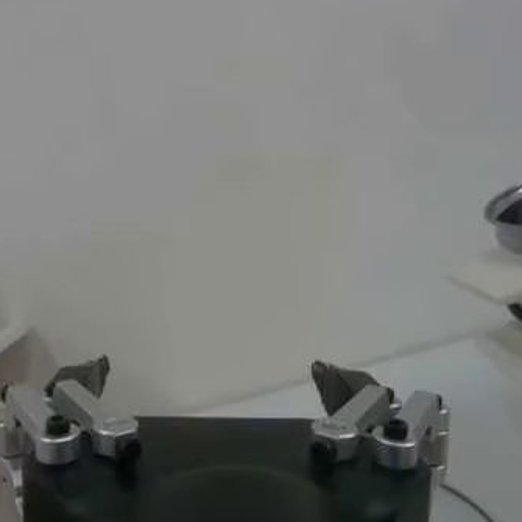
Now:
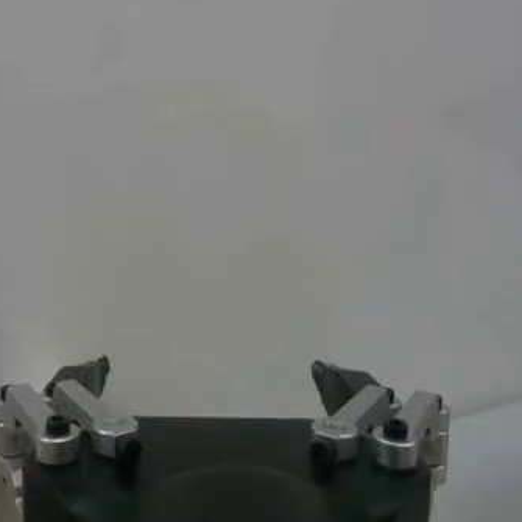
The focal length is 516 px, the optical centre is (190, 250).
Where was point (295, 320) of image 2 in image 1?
[250, 266]
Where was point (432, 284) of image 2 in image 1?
[379, 233]
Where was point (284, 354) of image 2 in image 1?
[239, 299]
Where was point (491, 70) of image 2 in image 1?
[443, 26]
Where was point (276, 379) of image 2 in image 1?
[231, 323]
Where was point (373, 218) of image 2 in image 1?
[326, 169]
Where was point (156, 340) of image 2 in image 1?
[116, 285]
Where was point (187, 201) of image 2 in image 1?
[148, 150]
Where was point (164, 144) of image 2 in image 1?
[125, 91]
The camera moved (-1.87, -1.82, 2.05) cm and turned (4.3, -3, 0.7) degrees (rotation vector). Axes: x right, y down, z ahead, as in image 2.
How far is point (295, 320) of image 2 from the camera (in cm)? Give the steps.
Same point in image 1: (250, 266)
Lens distortion: small
Corrected for the turn = (250, 266) rotated by (-4.3, 3, -0.7) degrees = (278, 304)
Parallax in x = 278 − 295 = -17 px
Pixels from centre = 278 − 190 = 88 px
Depth = (focal length × move right − pixels from centre × move ahead) ÷ parallax = (516 × (-1.87) − 88 × 2.05) ÷ (-17) = (-964.92 − 180.4) ÷ (-17) = -1145.32 ÷ (-17) = 67.4 cm
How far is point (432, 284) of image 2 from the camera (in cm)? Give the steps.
Same point in image 1: (379, 233)
Lens distortion: small
Corrected for the turn = (379, 233) rotated by (-4.3, 3, -0.7) degrees = (410, 269)
Parallax in x = 410 − 432 = -22 px
Pixels from centre = 410 − 190 = 220 px
Depth = (focal length × move right − pixels from centre × move ahead) ÷ parallax = (516 × (-1.87) − 220 × 2.05) ÷ (-22) = (-964.92 − 451) ÷ (-22) = -1415.92 ÷ (-22) = 64.4 cm
